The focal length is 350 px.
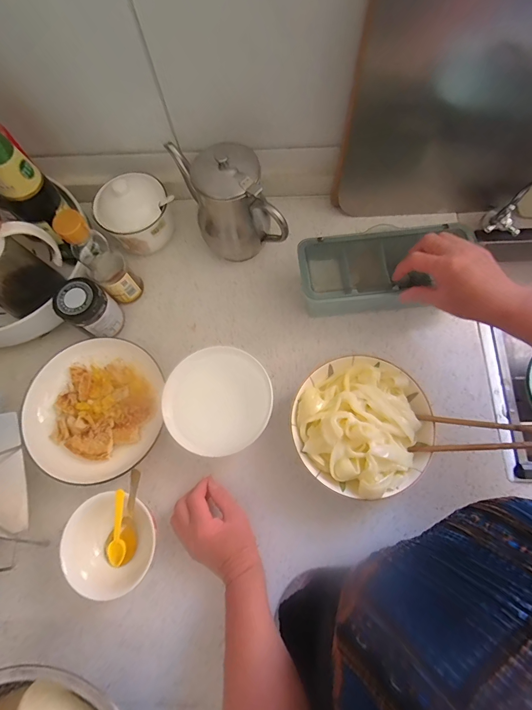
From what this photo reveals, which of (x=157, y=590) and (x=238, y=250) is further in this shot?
(x=238, y=250)

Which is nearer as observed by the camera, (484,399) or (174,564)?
(174,564)

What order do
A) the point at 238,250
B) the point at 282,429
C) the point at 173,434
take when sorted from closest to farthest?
the point at 173,434, the point at 282,429, the point at 238,250

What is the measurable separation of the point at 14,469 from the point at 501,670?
548 millimetres

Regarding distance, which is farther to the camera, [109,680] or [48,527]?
[48,527]

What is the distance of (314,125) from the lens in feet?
1.663

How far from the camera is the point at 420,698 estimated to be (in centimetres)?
19.1

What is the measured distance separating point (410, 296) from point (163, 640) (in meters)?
0.535

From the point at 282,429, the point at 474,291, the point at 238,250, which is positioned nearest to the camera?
the point at 474,291

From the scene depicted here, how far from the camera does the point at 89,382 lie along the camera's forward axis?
51.7 cm

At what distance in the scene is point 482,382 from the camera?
1.698ft

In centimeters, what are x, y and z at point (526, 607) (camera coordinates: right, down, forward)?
(15.5, 15.0, 20.6)

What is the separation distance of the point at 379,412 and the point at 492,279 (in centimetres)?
19.5

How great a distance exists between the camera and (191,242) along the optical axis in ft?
1.967

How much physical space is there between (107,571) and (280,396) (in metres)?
0.316

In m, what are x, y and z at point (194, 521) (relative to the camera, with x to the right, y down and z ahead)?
(-0.087, 0.202, 0.421)

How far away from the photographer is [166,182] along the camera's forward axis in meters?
0.604

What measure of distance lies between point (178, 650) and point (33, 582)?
21.2 centimetres

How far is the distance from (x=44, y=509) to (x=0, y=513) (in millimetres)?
51

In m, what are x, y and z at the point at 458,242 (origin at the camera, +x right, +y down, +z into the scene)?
(0.228, -0.133, 0.411)

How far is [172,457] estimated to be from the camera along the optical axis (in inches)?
19.77

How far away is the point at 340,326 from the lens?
1.799 feet

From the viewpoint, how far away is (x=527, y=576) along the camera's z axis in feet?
0.745
